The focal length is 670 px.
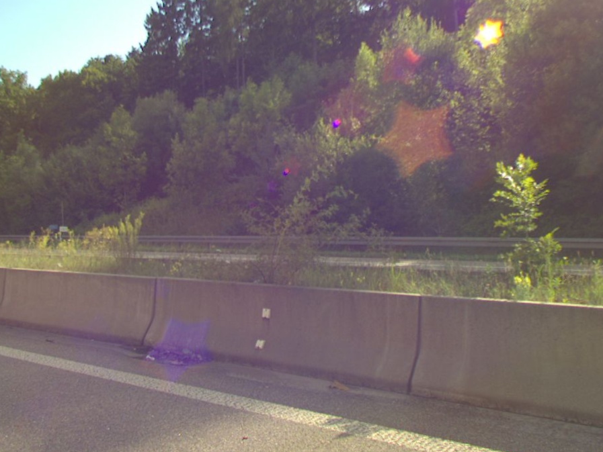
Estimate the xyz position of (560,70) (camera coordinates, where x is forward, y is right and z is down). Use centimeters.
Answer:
(2588, 940, -555)

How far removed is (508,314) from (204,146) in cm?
3494

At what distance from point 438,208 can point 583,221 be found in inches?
213

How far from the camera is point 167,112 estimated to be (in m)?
53.2

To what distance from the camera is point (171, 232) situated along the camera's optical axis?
39.0 m

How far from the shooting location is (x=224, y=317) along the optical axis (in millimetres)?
7420

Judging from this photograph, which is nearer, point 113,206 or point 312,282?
point 312,282

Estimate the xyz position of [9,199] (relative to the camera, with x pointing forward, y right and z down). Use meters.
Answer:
(48.26, -21.99, -1.91)

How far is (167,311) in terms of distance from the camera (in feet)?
26.0

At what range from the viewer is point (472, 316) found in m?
5.87

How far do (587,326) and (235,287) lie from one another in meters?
3.51

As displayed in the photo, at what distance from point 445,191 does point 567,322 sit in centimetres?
2680

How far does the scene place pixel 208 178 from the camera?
40076mm

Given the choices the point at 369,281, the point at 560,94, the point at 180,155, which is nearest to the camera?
the point at 369,281

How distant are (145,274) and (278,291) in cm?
230

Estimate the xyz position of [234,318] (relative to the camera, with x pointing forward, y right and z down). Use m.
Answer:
(7.33, -0.74, 0.99)

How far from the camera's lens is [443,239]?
96.0ft

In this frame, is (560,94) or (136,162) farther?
(136,162)

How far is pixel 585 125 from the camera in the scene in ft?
79.7

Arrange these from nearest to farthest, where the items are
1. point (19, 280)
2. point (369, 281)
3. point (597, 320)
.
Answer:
point (597, 320) < point (369, 281) < point (19, 280)

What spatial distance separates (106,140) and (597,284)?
41822mm

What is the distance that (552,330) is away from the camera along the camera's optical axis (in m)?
5.48

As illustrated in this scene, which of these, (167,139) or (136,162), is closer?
(136,162)
